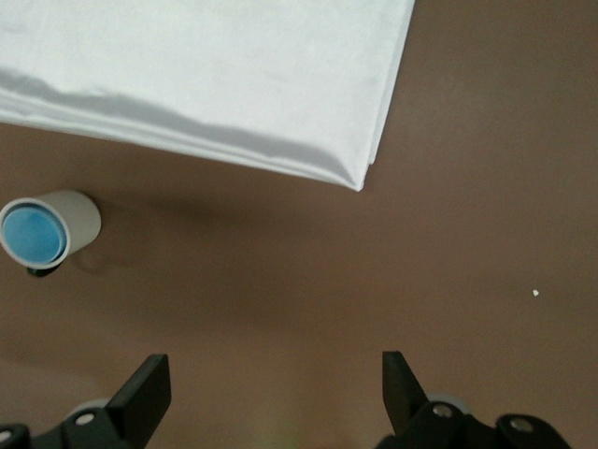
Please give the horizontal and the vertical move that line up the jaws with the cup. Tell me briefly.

0.31 m left and 0.02 m up, then it's aligned.

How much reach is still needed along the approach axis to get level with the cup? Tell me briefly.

Roughly 0.30 m.

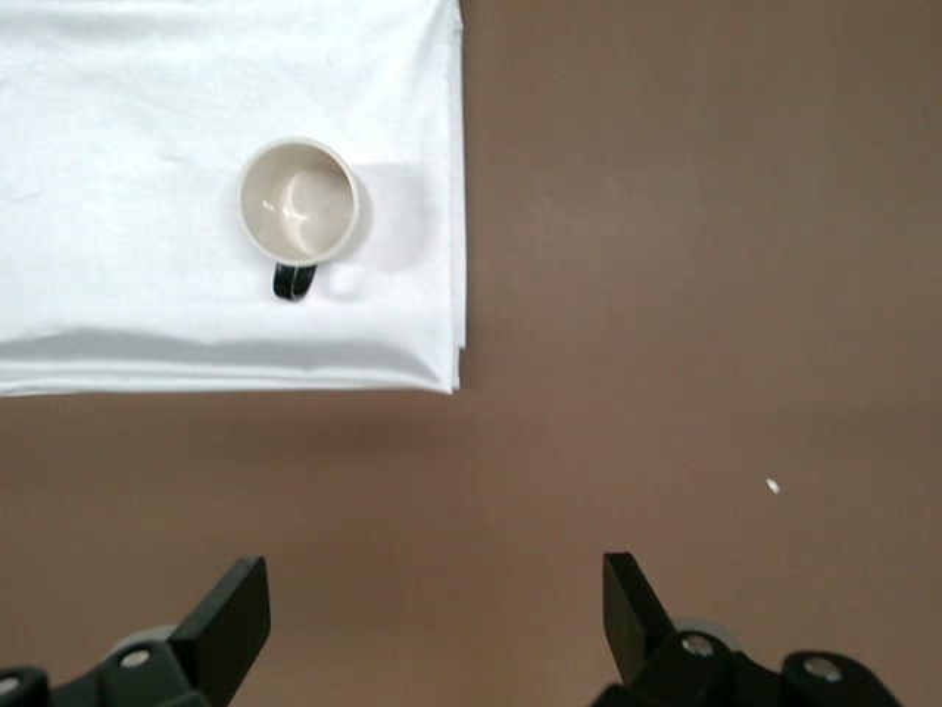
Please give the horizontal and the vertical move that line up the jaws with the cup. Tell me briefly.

0.14 m left and 0.16 m up, then it's aligned.

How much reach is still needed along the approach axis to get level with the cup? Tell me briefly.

Roughly 0.37 m.

